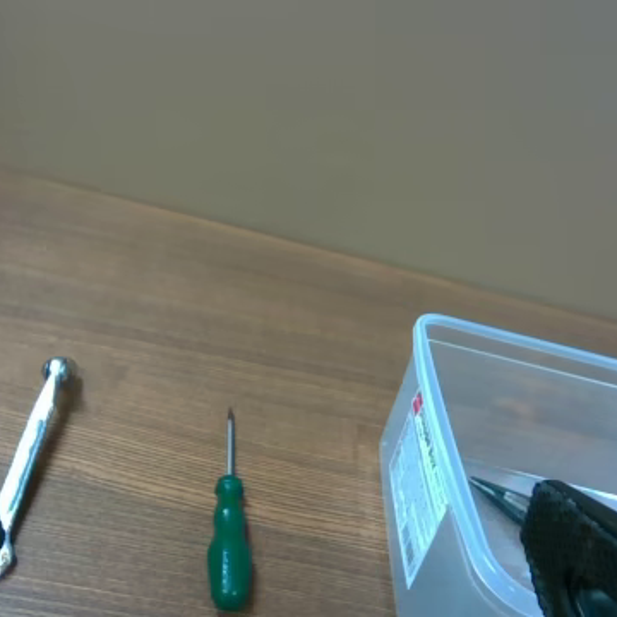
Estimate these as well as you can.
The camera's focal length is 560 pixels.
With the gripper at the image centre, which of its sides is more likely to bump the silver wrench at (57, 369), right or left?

left

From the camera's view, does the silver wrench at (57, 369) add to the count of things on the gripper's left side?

yes

